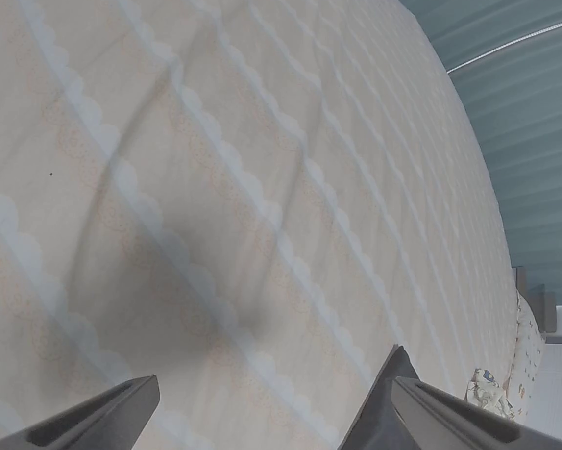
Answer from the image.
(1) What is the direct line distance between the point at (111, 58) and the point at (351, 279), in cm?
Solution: 28.0 cm
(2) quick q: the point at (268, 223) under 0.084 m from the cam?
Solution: no
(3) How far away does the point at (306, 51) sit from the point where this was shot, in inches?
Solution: 11.3 in
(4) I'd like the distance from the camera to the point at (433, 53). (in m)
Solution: 0.834 m
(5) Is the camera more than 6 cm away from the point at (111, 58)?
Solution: yes
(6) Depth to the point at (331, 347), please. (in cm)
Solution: 21.5 cm
